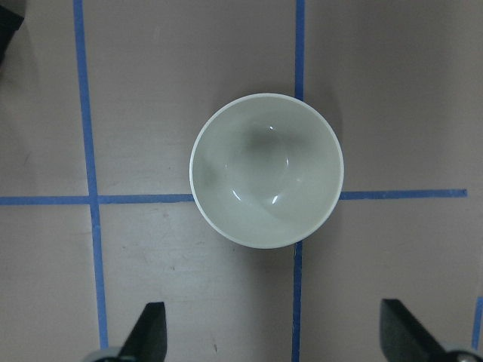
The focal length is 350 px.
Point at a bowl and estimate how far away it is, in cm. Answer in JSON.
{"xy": [267, 162], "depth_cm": 41.1}
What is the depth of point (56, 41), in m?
0.374
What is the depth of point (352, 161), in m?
0.413
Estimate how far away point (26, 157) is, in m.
0.393
